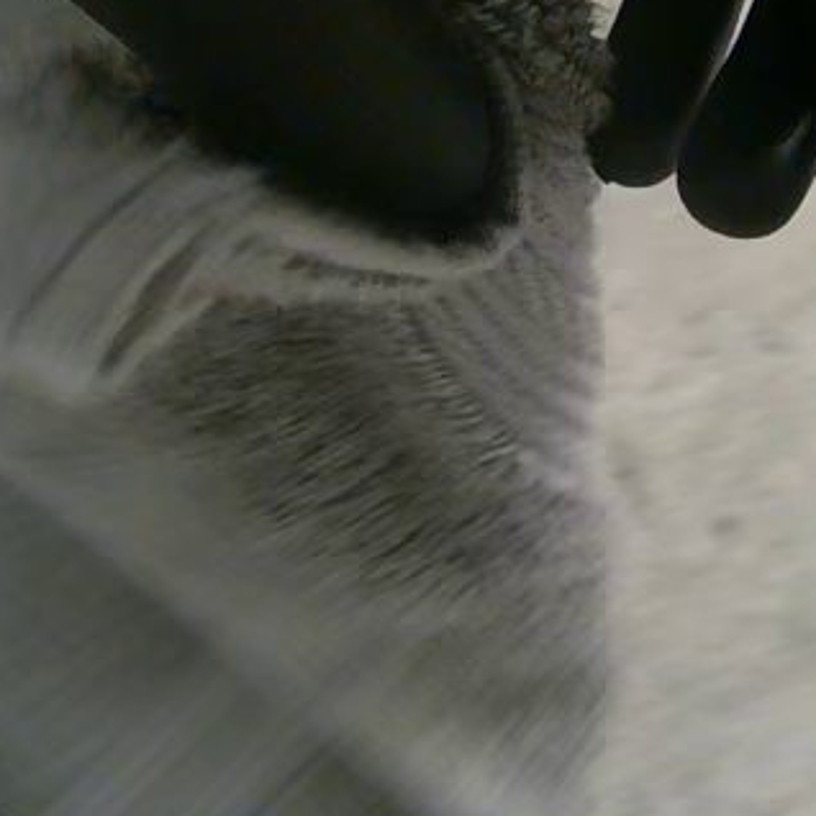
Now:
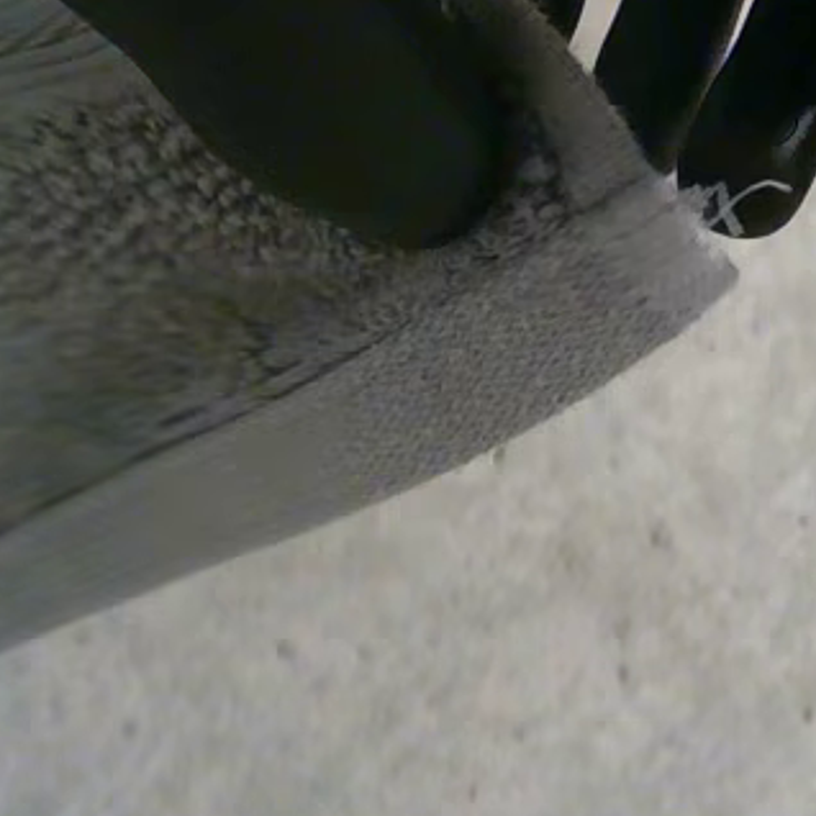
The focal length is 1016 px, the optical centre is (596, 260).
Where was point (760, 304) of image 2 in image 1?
out of view
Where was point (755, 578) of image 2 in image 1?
out of view
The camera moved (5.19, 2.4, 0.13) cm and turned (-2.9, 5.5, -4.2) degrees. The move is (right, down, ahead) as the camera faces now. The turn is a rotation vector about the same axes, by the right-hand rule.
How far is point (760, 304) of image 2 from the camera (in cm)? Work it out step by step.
Same point in image 1: out of view, so can't triangulate
Depth ≈ 61.2 cm
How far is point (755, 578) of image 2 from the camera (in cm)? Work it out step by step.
Same point in image 1: out of view, so can't triangulate
Depth ≈ 57.8 cm
